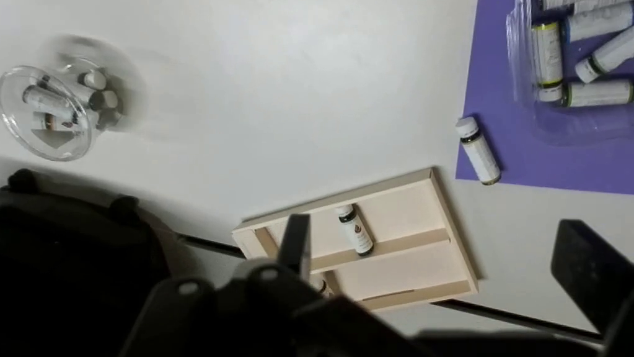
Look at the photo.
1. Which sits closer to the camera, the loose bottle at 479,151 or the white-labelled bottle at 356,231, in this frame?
The loose bottle
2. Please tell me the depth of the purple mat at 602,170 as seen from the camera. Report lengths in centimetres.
47.6 centimeters
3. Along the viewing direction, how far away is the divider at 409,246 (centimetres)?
57.3 centimeters
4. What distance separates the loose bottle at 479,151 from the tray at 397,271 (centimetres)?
21.5 centimeters
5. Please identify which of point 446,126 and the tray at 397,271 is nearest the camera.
Point 446,126
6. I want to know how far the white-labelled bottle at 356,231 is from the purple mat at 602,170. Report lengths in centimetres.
29.0 centimeters
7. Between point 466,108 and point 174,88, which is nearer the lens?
Point 466,108
